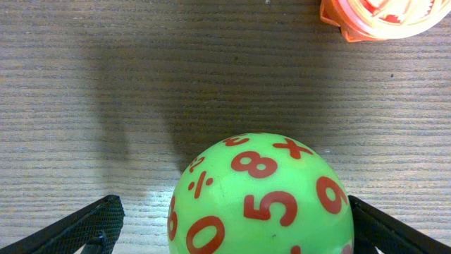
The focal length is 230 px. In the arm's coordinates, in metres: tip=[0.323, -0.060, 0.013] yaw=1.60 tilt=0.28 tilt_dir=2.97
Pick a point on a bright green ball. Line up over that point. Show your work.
Bright green ball: at (261, 197)
Where the gripper would land: (222, 183)
Offset right in the image ~ 0.009 m
Offset up in the image ~ 0.019 m (measured in the arm's xy plane; from this camera angle, the point appears below the landing spot)
Image right, in the arm's axes = (cos(yaw), sin(yaw)) = (cos(1.60), sin(1.60)) = (-0.029, 1.000)
Image up, in the arm's axes = (-sin(yaw), cos(yaw)) = (-1.000, -0.029)
Move = offset right * image right + offset up * image up = 0.009 * (-0.029, 1.000) + 0.019 * (-1.000, -0.029) = (-0.019, 0.008) m
New position = tip + move = (0.323, -0.060) + (-0.019, 0.008) = (0.304, -0.052) m
Distance to move = sqrt((-0.019)**2 + 0.008**2) = 0.021 m
Lined up before the move (within 0.02 m)? 0.021 >= 0.02, so no
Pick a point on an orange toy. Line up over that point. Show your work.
Orange toy: at (377, 16)
Where the gripper would land: (222, 183)
Offset right in the image ~ 0.055 m
Offset up in the image ~ 0.076 m
Image right, in the arm's axes = (cos(yaw), sin(yaw)) = (cos(1.60), sin(1.60)) = (-0.029, 1.000)
Image up, in the arm's axes = (-sin(yaw), cos(yaw)) = (-1.000, -0.029)
Move = offset right * image right + offset up * image up = 0.055 * (-0.029, 1.000) + 0.076 * (-1.000, -0.029) = (-0.078, 0.053) m
New position = tip + move = (0.323, -0.060) + (-0.078, 0.053) = (0.245, -0.007) m
Distance to move = sqrt((-0.078)**2 + 0.053**2) = 0.094 m
Lined up before the move (within 0.02 m)? 0.094 >= 0.02, so no
